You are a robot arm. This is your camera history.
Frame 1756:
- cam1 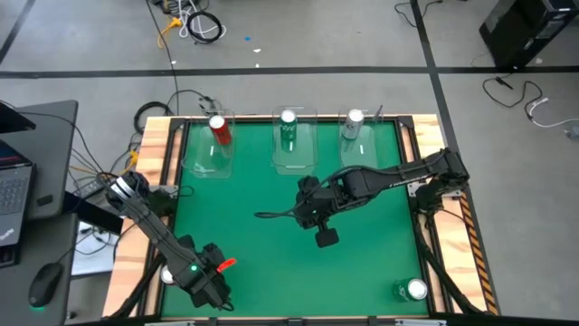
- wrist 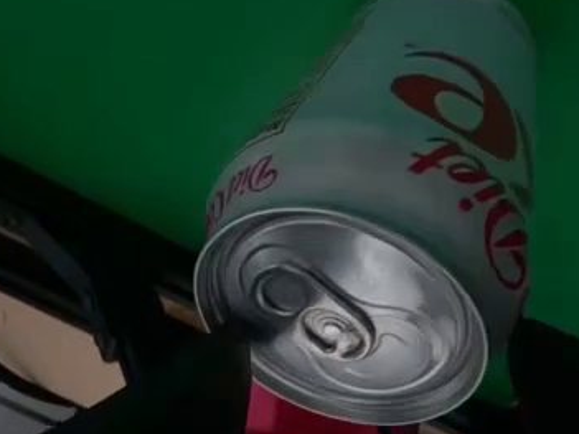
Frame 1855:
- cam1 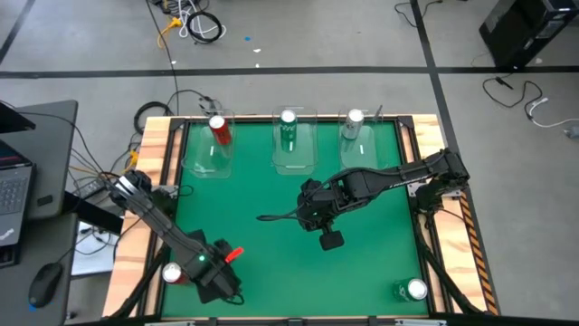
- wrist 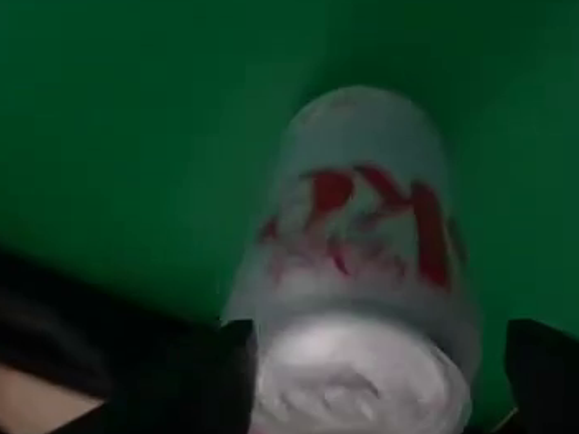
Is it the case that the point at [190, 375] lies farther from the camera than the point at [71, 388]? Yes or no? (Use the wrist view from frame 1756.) No.
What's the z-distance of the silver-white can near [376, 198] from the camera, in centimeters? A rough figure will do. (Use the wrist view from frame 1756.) Approximately 9 cm.
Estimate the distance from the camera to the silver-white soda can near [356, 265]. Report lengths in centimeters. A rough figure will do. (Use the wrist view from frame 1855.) Looks like 12 cm.
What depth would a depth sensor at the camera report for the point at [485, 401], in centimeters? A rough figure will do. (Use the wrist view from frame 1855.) Roughly 28 cm.
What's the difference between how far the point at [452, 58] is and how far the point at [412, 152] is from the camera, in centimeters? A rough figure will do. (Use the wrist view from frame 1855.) The point at [452, 58] sits 3 cm further back.
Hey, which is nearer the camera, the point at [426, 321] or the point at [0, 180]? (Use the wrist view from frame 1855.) The closer one is the point at [426, 321].
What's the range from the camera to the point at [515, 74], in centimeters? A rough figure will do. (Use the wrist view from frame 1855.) About 19 cm from the camera.
